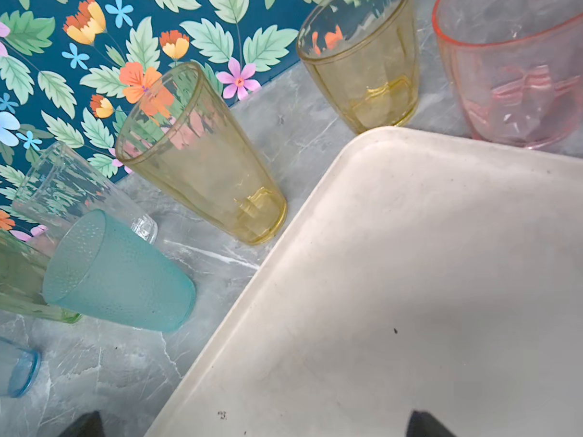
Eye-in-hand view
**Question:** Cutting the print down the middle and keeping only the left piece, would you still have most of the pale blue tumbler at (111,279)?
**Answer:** yes

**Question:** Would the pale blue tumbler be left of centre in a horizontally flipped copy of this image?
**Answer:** no

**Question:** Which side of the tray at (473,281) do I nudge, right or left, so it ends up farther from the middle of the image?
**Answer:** left

